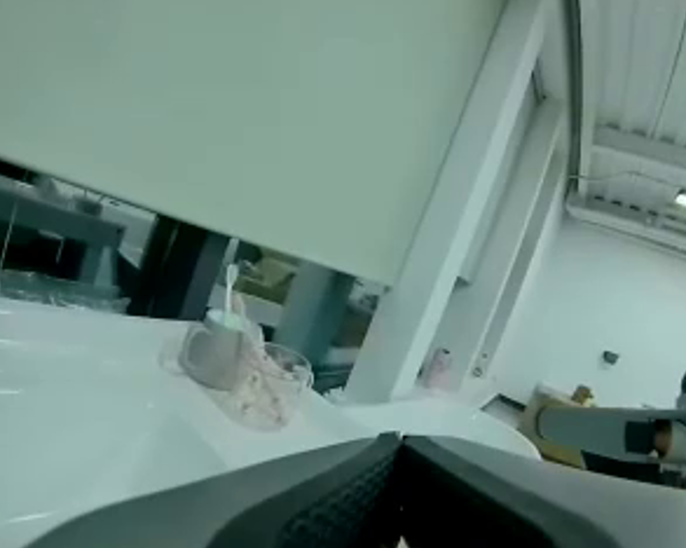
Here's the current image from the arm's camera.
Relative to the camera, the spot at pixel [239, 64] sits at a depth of 62.6 cm.
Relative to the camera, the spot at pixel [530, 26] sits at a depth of 130.6 cm.
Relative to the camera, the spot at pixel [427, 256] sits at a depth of 138.8 cm.
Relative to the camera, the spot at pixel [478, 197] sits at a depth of 141.1 cm.
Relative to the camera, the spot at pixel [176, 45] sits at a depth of 52.7 cm.
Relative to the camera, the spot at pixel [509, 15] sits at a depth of 136.0 cm.
